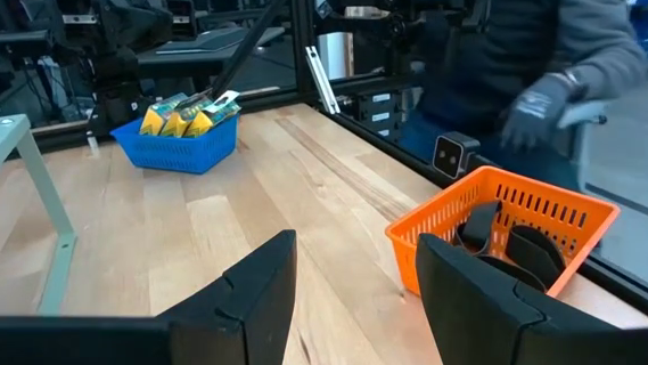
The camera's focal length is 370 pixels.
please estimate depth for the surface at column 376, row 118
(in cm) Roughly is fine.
78 cm
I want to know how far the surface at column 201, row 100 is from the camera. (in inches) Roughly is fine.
20 in
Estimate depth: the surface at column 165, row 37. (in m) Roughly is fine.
0.50 m
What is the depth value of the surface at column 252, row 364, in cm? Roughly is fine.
6 cm
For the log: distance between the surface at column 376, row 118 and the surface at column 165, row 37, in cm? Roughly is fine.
43 cm
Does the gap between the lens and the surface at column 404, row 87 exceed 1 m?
No
